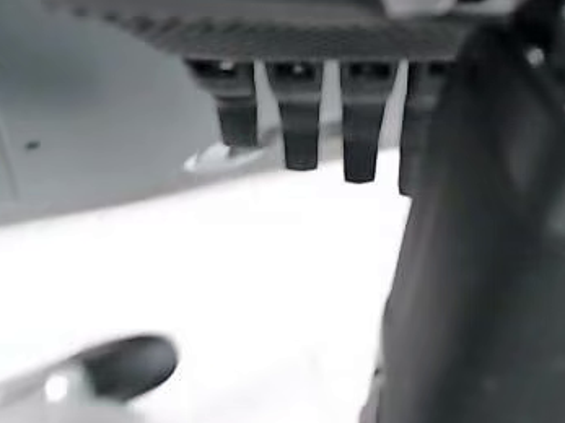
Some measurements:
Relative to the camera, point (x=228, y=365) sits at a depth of 55.6 cm.
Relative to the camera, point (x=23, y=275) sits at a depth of 52.7 cm.
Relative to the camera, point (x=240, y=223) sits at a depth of 61.5 cm.
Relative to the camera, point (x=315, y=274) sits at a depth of 62.4 cm.
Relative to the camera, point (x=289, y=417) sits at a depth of 55.6 cm.
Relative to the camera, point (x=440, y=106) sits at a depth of 6.4 cm.
